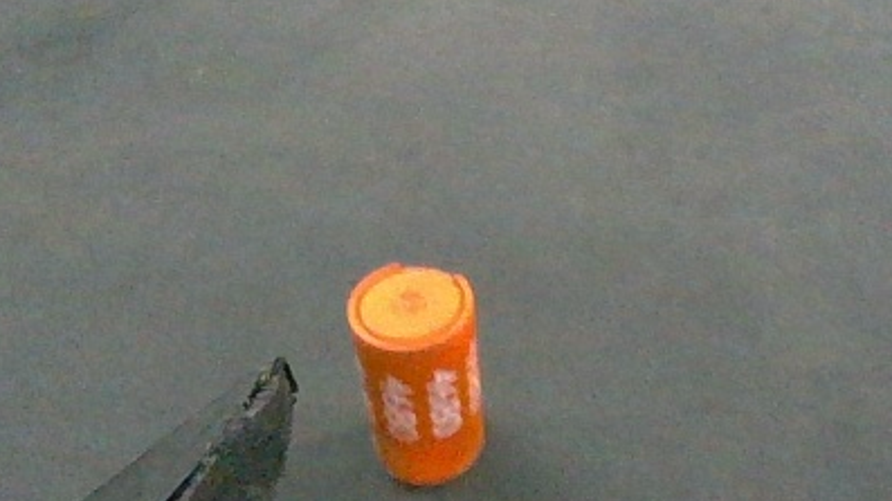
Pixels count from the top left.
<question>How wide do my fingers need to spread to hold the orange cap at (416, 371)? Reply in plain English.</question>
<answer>The physical width of the orange cap at (416, 371) comes out to 44 mm.</answer>
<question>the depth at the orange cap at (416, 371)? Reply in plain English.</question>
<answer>The camera sees the orange cap at (416, 371) at a depth of 321 mm.</answer>
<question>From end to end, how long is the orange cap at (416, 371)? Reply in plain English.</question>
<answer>The estimated length of the orange cap at (416, 371) is 89 mm.</answer>
